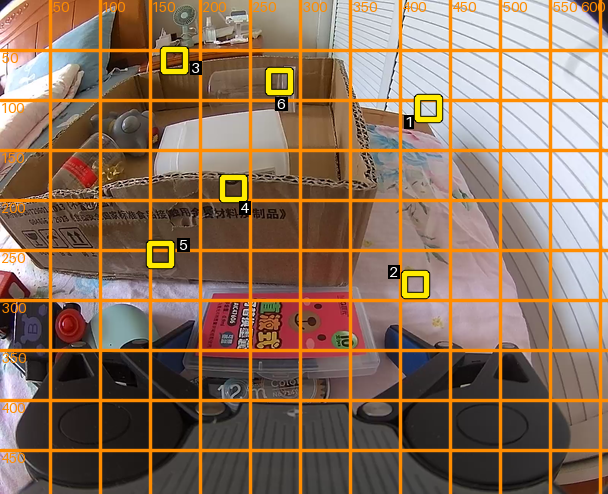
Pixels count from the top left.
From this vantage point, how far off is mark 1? Around 44.1 centimeters.
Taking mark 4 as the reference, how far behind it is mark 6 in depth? Around 14.0 centimeters.
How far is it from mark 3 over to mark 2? Around 108.4 centimeters.
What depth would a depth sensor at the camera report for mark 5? Around 14.2 centimeters.
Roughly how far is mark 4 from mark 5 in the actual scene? Around 6.5 centimeters.
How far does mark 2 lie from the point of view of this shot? Around 16.8 centimeters.
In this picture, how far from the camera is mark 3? Around 77.0 centimeters.
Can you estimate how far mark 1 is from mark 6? Around 35.2 centimeters.
